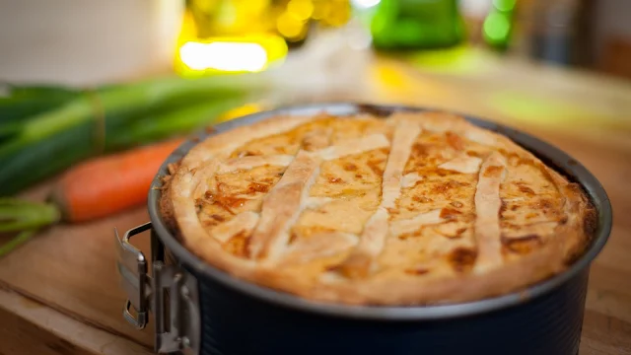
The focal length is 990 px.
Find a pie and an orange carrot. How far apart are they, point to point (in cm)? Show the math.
Pie: pixel (377, 207), depth ≈ 45.8 cm
Orange carrot: pixel (109, 182), depth ≈ 60.0 cm
Gap across the image ≈ 15.3 cm
Depth gap = 60.0 - 45.8 = 14.2 cm
Total distance = √(gap across the image² + depth gap²) = √(15.3² + 14.2²) = 20.9 cm
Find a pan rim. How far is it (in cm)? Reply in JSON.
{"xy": [396, 312], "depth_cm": 37.7}
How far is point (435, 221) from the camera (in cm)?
44.4
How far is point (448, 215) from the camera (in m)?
0.450
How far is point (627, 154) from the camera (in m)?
0.694
